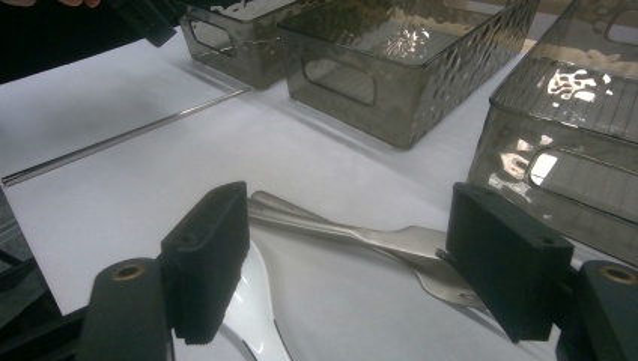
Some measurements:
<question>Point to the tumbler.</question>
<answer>No tumbler in view, so I can't say.</answer>
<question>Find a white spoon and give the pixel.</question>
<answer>(249, 300)</answer>
